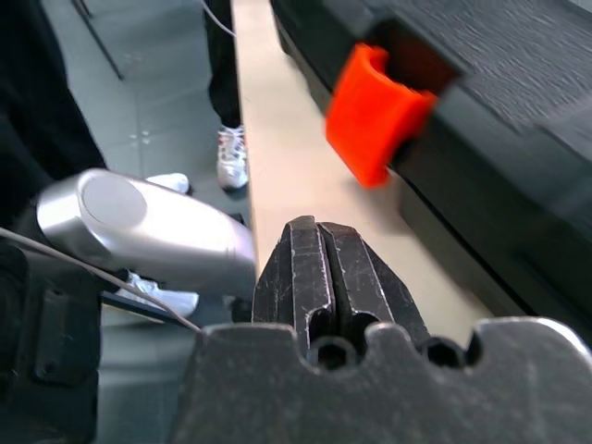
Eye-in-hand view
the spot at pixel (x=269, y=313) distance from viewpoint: 0.065 m
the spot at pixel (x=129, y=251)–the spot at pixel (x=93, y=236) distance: 0.031 m
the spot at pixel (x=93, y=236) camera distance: 0.298 m
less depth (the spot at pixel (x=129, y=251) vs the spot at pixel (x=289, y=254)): the spot at pixel (x=289, y=254)
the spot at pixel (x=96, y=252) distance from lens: 0.304 m
